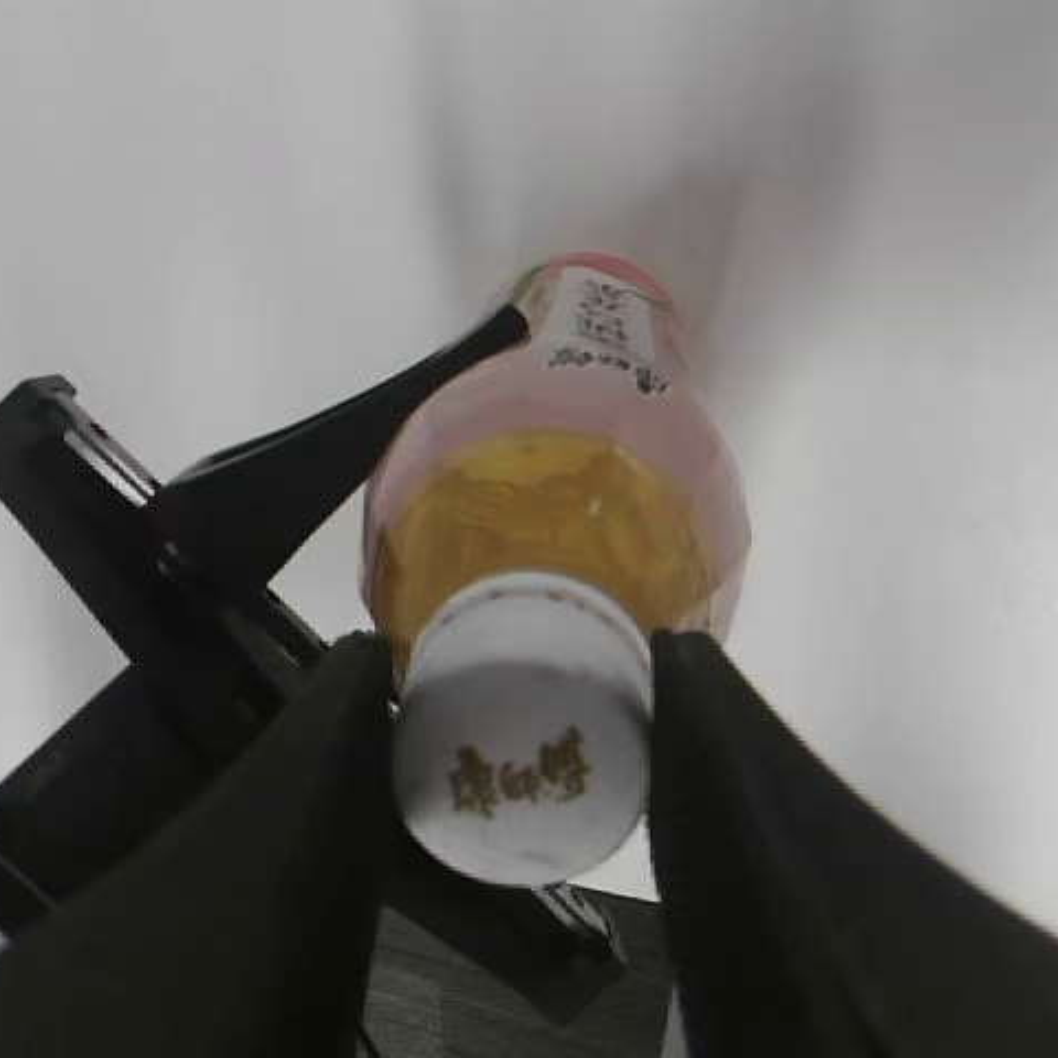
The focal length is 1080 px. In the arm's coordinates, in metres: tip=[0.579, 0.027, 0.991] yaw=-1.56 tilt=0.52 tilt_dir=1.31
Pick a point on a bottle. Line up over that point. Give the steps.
Bottle: pixel (554, 488)
Going straight down, the gripper lands at: (526, 716)
Gap right in the image ≈ -0.007 m, ignoring height (the point only appears right of the landing spot because of the viewpoint)
Gap up in the image ≈ 0.020 m
Image right, in the arm's axes = (cos(yaw), sin(yaw)) = (cos(-1.56), sin(-1.56)) = (0.011, -1.000)
Image up, in the arm's axes = (-sin(yaw), cos(yaw)) = (1.000, 0.011)
Move = gap right × image right + gap up × image up = -0.007 × (0.011, -1.000) + 0.020 × (1.000, 0.011) = (0.020, 0.007) m
New position = tip + move = (0.579, 0.027) + (0.020, 0.007) = (0.599, 0.034) m
Length of the move = √(0.020² + 0.007²) = 0.021 m
Already lined up (within 0.02 m)? 0.021 ≥ 0.02, so no
